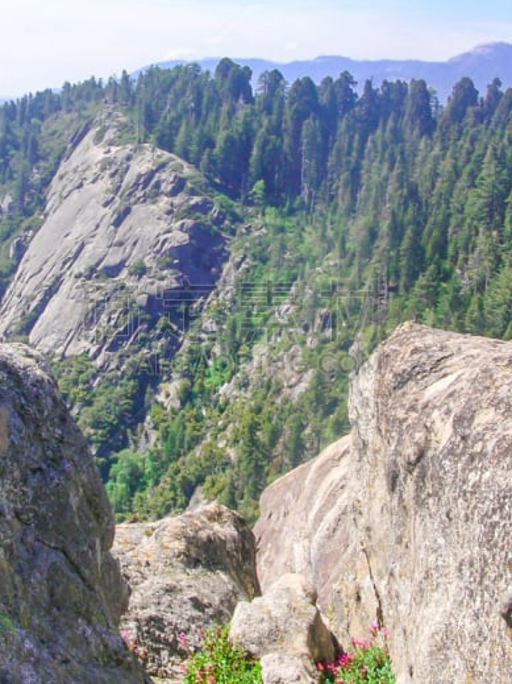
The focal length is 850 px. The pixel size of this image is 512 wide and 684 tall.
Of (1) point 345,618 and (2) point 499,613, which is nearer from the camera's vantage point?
(2) point 499,613

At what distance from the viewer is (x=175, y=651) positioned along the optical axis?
1730 cm

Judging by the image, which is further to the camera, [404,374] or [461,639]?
[404,374]

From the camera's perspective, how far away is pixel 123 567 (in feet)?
66.5

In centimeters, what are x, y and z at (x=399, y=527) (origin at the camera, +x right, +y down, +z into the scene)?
(249, 323, 1489)

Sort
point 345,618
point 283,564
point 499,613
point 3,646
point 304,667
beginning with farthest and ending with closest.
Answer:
point 283,564, point 345,618, point 304,667, point 499,613, point 3,646

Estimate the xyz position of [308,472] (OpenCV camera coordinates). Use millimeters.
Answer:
(2059, 5123, 33503)

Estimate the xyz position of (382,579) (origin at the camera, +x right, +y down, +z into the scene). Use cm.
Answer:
(237, 445, 1610)

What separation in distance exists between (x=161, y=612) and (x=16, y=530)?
923 centimetres

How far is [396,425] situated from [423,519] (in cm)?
268

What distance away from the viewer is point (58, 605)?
32.0ft

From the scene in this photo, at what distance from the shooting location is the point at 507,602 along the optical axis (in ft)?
32.5

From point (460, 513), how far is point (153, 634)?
27.3ft

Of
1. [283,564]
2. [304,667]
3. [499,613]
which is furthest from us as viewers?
[283,564]

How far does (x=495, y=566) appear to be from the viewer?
10518 millimetres

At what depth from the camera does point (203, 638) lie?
17.9 meters

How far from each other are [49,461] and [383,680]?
7.35m

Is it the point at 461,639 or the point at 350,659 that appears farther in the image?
the point at 350,659

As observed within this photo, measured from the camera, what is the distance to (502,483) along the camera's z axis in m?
10.9

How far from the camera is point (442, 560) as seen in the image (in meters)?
12.1

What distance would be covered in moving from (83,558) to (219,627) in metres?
8.26

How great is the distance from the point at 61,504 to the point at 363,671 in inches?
286

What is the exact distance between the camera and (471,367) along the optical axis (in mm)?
14192
